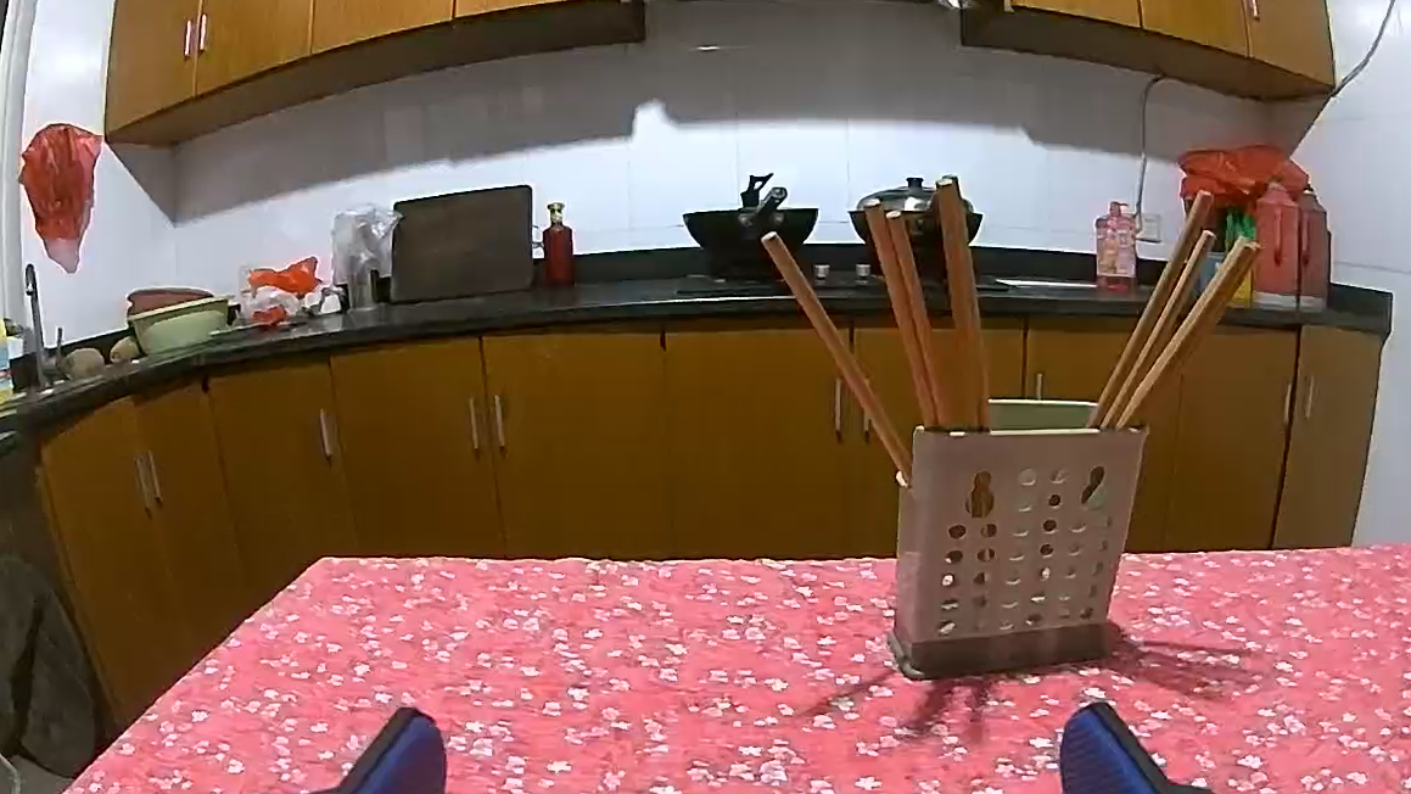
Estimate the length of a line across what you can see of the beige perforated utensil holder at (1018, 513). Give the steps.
True size ≈ 15.7 cm
Edges: (1010, 669), (1025, 400)
Apparent size = √((1025 - 1010)² + (669 - 400)²) = 269 px
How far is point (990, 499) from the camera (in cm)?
37.3
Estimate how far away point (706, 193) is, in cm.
189.9
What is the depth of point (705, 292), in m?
1.52
